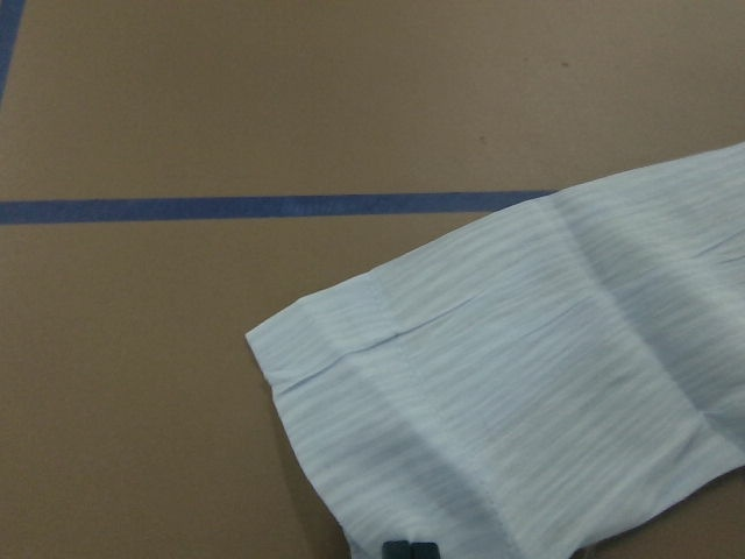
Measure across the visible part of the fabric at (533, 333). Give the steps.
Physical span ≈ 12.2 cm
Endpoints: (485, 217), (617, 531)
Span in pixels = √((617 - 485)² + (531 - 217)²) = 341 px
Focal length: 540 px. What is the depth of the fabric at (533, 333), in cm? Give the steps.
Distance from the camera = focal length · physical span / span in pixels = 540 · 12.2 / 341 = 19.3 cm
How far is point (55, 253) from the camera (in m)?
0.194
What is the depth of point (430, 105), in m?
0.248
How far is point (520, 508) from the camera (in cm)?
17.3
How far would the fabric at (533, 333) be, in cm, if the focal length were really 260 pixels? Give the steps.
Distance from the camera = focal length · physical span / span in pixels = 260 · 12.2 / 341 = 9.3 cm
